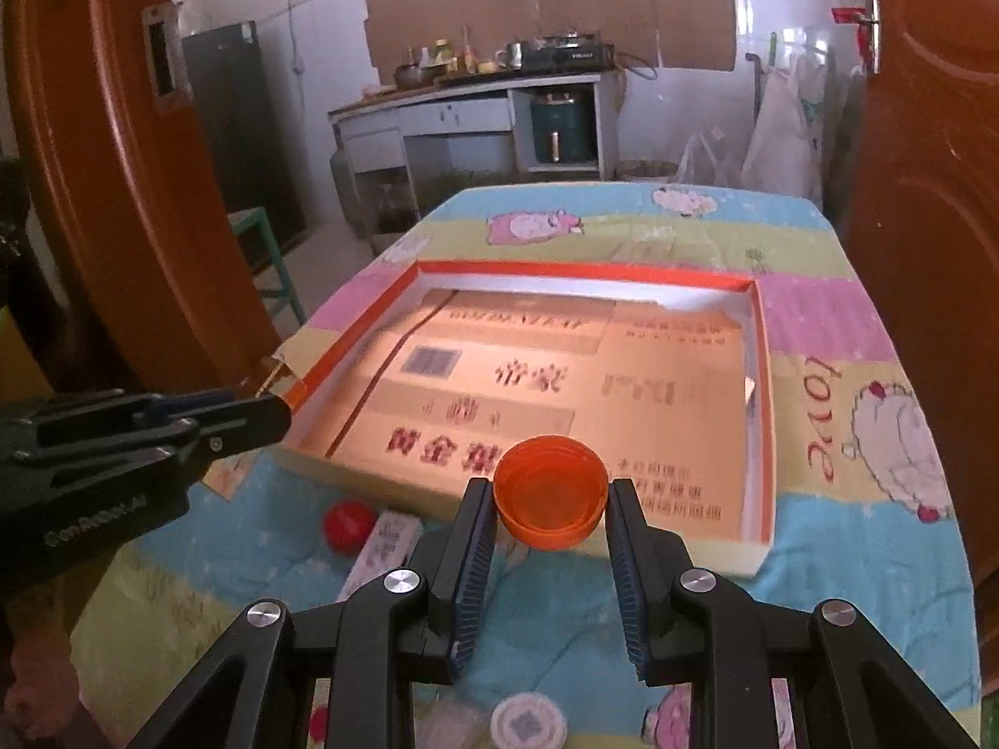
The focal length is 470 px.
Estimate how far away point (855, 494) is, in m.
0.22
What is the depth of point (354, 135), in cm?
174.6
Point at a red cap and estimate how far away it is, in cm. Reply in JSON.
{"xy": [350, 527], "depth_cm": 22.5}
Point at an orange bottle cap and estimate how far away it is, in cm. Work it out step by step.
Pixel: (550, 493)
Edges: (550, 435), (550, 550)
Size in the image = 550 - 435 = 115 px
Physical size ≈ 3.1 cm
Distance = focal length * physical size / size in the image = 470 * 3.1 / 115 = 12.7 cm
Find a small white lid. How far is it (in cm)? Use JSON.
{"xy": [527, 727], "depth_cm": 14.2}
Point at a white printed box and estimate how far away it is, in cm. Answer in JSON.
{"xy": [386, 553], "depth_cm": 21.3}
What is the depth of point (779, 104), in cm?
115.1
